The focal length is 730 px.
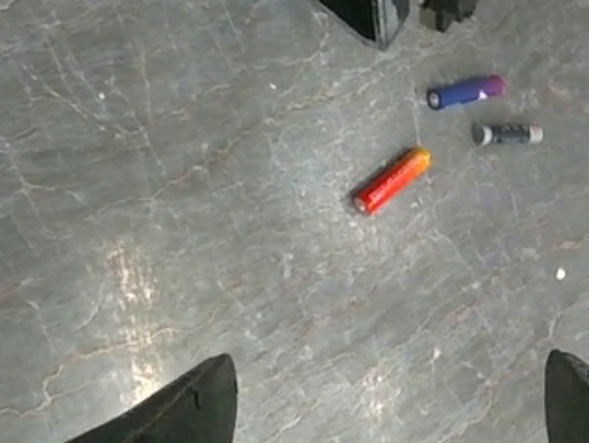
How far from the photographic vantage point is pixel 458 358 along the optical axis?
1.170ft

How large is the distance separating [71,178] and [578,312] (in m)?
0.284

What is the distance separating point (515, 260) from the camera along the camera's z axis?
1.235ft

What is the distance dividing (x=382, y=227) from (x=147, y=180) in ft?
0.358

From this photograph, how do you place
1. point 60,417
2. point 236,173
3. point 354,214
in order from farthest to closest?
1. point 354,214
2. point 236,173
3. point 60,417

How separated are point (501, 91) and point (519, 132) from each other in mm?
23

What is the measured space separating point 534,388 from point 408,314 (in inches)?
4.00

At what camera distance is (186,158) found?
0.289 metres

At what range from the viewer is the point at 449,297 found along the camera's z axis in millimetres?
354

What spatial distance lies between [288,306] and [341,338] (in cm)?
3.1

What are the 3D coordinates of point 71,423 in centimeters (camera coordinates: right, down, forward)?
(-7.9, 7.2, 26.7)

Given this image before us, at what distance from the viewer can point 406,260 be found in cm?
34.1

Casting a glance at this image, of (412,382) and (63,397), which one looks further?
(412,382)

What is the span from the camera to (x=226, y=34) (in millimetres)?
297

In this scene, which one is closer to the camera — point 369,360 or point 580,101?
point 369,360

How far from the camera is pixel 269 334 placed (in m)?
0.305

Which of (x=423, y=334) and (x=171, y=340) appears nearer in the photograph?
(x=171, y=340)

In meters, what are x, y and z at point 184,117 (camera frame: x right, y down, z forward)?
(-0.041, -0.039, 0.289)

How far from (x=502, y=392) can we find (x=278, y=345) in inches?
5.48

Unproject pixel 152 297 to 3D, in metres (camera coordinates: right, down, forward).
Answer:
(-0.052, 0.029, 0.282)

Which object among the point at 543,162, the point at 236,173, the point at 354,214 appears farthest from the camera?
the point at 543,162

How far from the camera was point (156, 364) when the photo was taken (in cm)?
28.2

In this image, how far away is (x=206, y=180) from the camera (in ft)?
0.960
